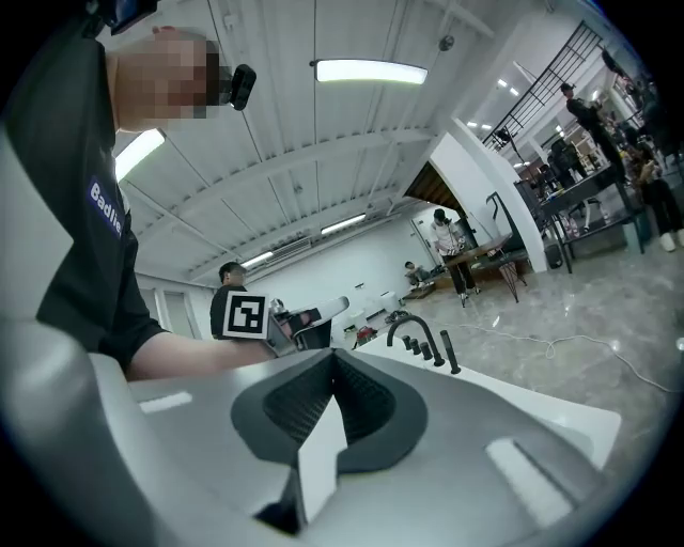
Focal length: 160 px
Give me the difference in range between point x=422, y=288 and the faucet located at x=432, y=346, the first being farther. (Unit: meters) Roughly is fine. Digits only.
3.6
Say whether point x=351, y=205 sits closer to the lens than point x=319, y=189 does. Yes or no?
no
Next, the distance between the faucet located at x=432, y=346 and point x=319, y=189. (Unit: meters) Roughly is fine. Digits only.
2.9
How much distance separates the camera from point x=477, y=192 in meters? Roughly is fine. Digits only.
2.3
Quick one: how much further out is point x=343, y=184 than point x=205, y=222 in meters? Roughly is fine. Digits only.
0.9
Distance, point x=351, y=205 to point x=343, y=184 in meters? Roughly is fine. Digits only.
0.7
